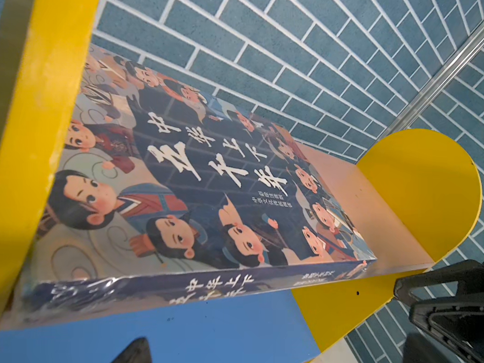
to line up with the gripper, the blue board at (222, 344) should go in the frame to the right.
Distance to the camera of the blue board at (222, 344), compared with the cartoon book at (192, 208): farther.
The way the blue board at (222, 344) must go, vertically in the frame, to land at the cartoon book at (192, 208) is up.
